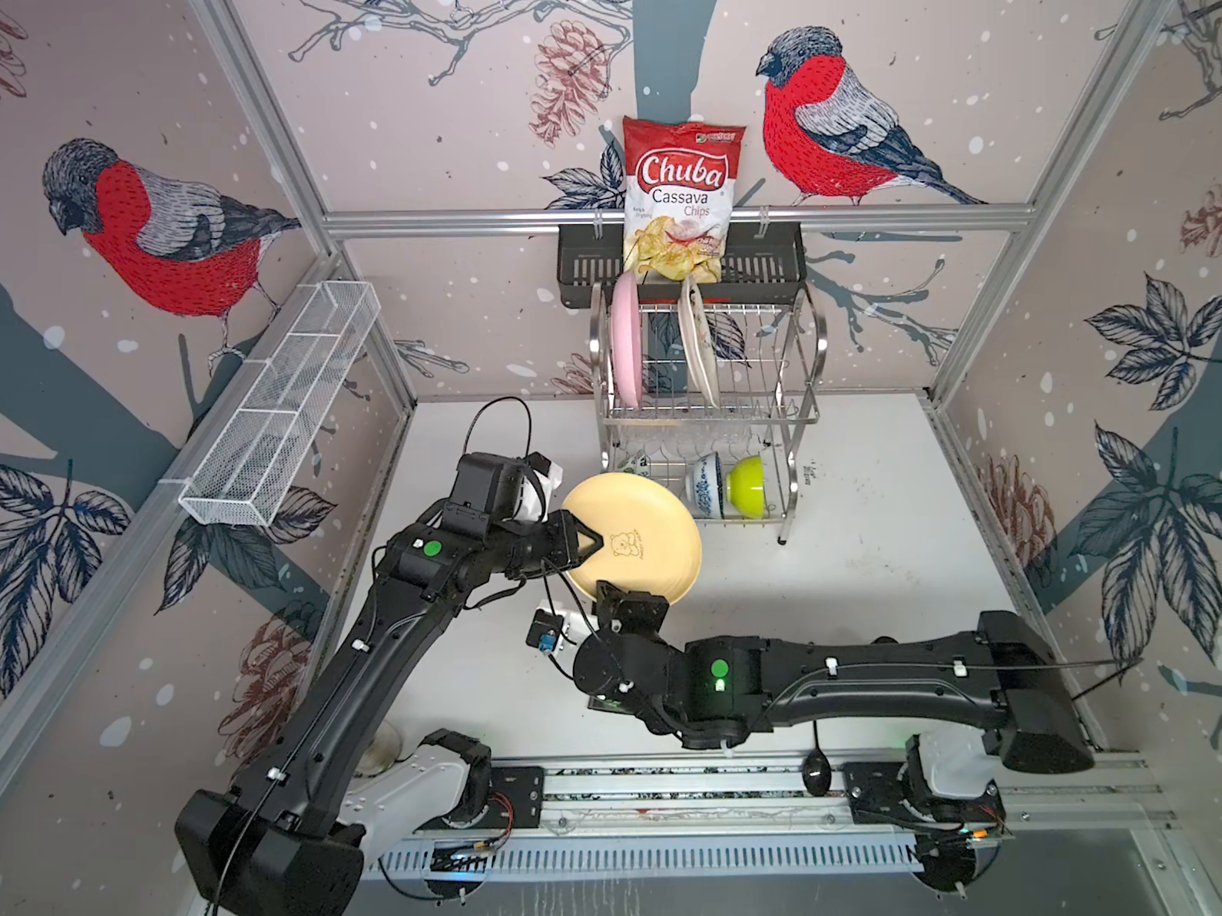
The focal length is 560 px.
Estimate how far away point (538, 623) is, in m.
0.564
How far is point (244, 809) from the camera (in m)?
0.378
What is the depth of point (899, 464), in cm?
111.4
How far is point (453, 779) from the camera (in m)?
0.616
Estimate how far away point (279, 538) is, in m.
0.867
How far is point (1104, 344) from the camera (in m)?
0.814
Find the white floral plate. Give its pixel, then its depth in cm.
(694, 311), 86.3 cm
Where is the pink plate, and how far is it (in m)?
(625, 319), 0.713 m
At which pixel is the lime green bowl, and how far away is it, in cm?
(746, 485), 94.1 cm
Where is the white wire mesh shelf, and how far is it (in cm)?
(272, 409), 78.4 cm
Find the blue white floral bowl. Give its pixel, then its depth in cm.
(709, 489), 91.2 cm
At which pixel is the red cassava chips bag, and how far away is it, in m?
(678, 184), 0.841 m
